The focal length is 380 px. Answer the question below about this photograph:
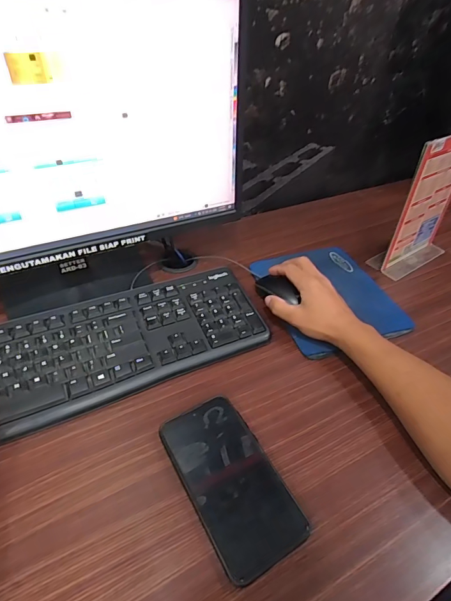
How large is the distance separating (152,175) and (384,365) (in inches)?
14.44

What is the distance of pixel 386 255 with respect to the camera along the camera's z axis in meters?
0.60

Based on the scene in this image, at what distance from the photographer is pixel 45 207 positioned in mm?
461

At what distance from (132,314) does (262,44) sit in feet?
1.51

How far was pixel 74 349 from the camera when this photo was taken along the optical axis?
46.0 centimetres

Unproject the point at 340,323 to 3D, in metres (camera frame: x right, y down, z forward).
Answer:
(0.141, 0.028, 0.450)

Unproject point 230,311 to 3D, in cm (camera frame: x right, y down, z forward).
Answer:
(0.9, 1.5, 50.9)

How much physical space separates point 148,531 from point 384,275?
488mm

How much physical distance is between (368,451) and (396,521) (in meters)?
0.07

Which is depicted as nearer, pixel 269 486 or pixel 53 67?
pixel 269 486

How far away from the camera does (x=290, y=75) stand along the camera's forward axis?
63.5 centimetres

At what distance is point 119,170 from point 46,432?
1.005 ft

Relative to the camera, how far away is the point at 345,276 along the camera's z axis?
0.61 meters

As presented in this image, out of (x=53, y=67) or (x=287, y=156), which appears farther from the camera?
(x=287, y=156)

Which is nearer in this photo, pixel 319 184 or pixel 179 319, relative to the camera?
pixel 179 319

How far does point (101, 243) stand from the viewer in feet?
1.69

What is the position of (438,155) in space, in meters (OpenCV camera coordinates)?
(0.300, -0.204, 0.509)

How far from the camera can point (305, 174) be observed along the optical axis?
0.80 meters

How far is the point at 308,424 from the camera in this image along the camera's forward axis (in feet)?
1.34

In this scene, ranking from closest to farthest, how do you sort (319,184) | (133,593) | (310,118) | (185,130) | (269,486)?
(133,593)
(269,486)
(185,130)
(310,118)
(319,184)

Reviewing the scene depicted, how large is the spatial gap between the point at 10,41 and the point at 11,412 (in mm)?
354

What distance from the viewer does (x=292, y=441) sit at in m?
0.39

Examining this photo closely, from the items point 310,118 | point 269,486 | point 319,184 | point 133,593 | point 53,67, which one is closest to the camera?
point 133,593
